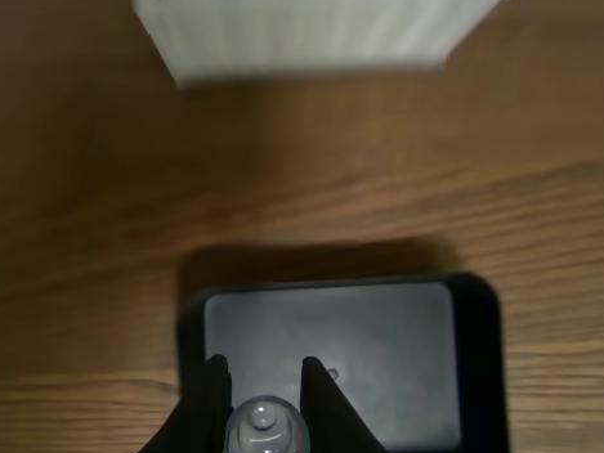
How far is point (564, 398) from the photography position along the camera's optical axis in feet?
0.948

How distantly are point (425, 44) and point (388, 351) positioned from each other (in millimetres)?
197

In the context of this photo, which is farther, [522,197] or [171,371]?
[522,197]

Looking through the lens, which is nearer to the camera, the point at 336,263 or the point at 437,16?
the point at 437,16

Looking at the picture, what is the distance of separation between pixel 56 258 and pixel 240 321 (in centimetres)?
13.0

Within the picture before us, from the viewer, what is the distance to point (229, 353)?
0.876ft

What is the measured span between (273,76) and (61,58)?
146mm

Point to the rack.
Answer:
(311,32)

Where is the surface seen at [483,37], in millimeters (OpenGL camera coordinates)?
(125, 130, -299)

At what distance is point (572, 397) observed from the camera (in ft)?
0.949

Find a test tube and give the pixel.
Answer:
(265, 427)

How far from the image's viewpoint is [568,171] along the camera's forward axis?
11.76 inches

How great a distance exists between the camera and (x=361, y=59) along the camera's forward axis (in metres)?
0.280

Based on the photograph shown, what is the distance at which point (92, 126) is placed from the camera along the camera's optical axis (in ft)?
0.888

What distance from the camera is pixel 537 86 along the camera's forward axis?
300mm

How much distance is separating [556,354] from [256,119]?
0.255m

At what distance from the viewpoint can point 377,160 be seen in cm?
28.7

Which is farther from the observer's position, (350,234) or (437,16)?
(350,234)

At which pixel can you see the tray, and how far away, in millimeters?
(478, 380), 257 millimeters

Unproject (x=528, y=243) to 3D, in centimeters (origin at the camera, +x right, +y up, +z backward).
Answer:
(15.2, -1.2, -29.3)
